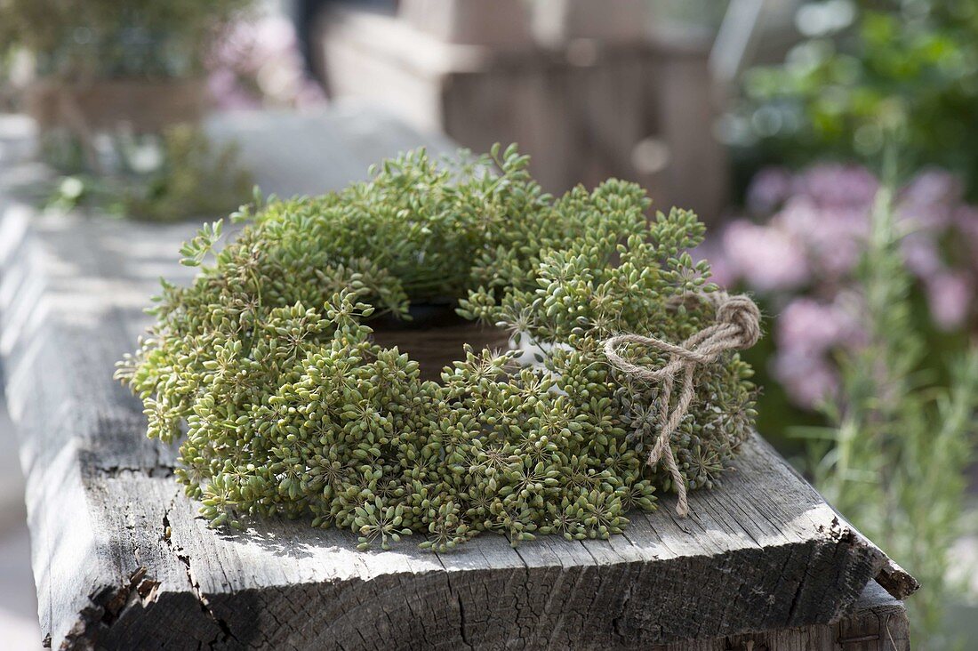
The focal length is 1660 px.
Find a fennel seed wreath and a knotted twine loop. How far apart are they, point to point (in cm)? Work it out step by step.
Fennel seed wreath: pixel (489, 411), depth ≈ 62.2 cm
Knotted twine loop: pixel (685, 362), depth ≈ 62.7 cm
Gap across the image ≈ 7.6 cm
Depth gap = 62.7 - 62.2 = 0.5 cm
Distance = √(gap across the image² + depth gap²) = √(7.6² + 0.5²) = 7.6 cm
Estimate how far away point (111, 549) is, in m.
0.607
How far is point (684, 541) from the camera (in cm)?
60.3
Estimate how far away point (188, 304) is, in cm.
67.7
